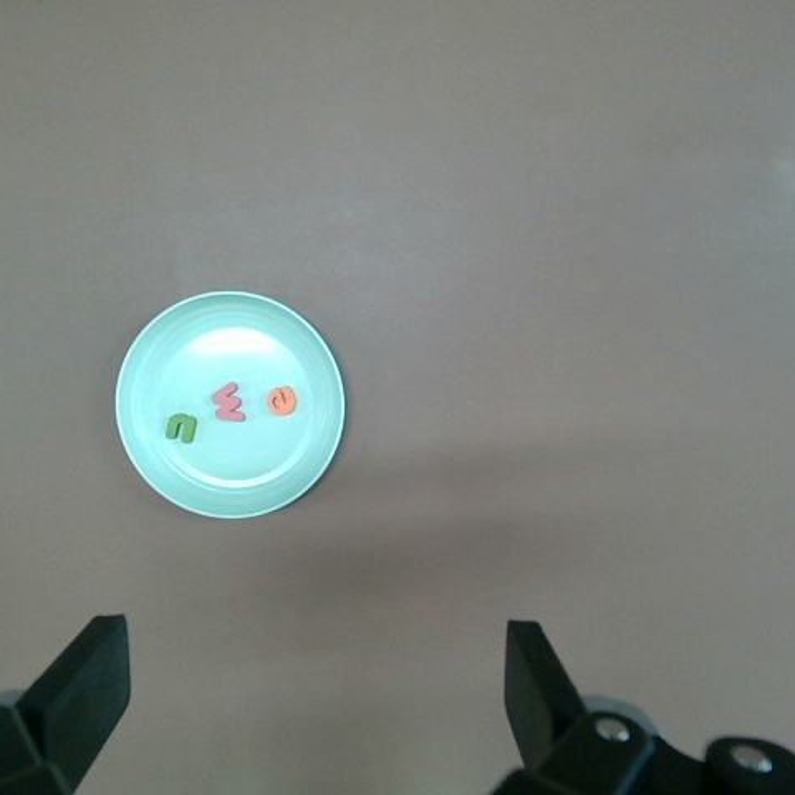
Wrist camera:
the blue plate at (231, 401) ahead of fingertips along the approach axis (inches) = 16
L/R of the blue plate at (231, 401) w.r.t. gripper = left
